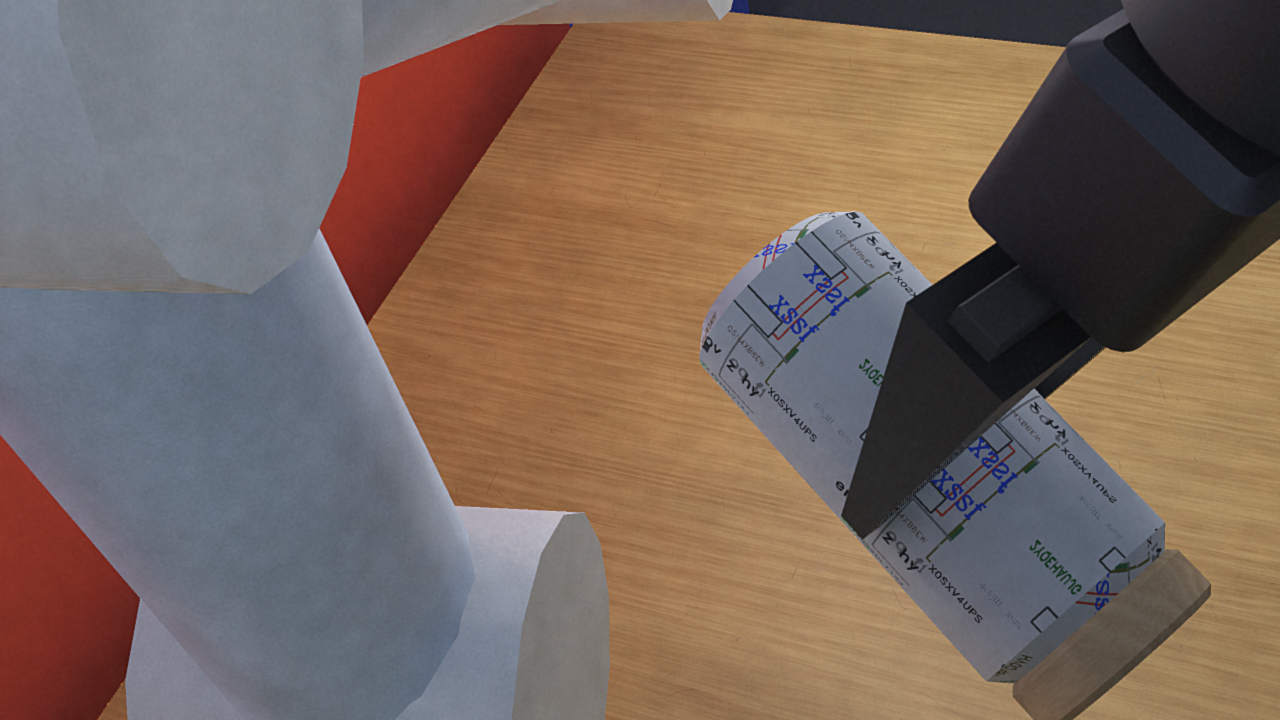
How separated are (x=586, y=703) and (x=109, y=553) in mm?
184

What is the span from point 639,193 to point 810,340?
1.650ft

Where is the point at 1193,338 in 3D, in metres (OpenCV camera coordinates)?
(0.265, -0.010, 0.759)

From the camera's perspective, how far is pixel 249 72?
27.1 centimetres

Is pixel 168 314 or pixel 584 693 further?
pixel 584 693

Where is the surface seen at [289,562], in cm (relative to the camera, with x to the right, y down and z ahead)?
(-8.1, 4.7, 36.8)

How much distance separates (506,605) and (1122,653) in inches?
6.45

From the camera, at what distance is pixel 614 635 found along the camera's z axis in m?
0.69

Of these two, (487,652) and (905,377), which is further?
(487,652)

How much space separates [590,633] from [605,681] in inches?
1.14

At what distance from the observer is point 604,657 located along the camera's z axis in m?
0.52

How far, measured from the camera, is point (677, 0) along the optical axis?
56.9cm

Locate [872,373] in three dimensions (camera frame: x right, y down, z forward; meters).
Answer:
(0.058, 0.003, 0.396)

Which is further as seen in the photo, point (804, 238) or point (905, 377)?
point (804, 238)

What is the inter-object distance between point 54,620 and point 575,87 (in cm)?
44.8

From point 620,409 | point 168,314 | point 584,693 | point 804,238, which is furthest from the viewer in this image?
point 620,409

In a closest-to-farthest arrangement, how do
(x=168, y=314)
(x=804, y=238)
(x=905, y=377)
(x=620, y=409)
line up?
(x=168, y=314) < (x=905, y=377) < (x=804, y=238) < (x=620, y=409)

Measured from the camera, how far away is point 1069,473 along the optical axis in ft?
1.27

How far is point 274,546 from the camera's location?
0.36 metres

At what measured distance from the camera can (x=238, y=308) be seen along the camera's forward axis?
31.4 centimetres

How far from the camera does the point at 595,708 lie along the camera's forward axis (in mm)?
514

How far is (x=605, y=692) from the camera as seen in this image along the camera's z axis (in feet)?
1.73

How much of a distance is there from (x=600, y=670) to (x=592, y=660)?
0.01 meters
